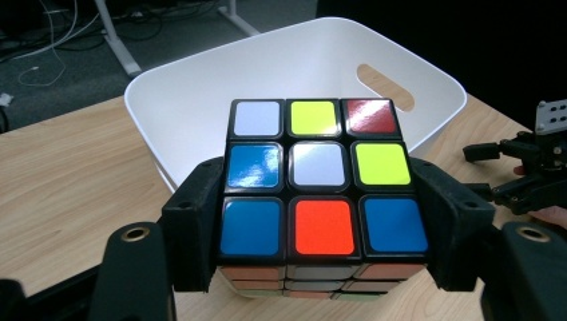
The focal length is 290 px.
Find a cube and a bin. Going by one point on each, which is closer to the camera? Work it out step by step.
Cube: pixel (324, 178), depth ≈ 7.6 cm
Bin: pixel (194, 100), depth ≈ 27.8 cm
Compare the depths: 7.6 < 27.8
Closer to the camera: cube
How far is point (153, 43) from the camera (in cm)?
166.8
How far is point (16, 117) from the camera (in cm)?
121.2
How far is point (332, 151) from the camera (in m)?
0.08
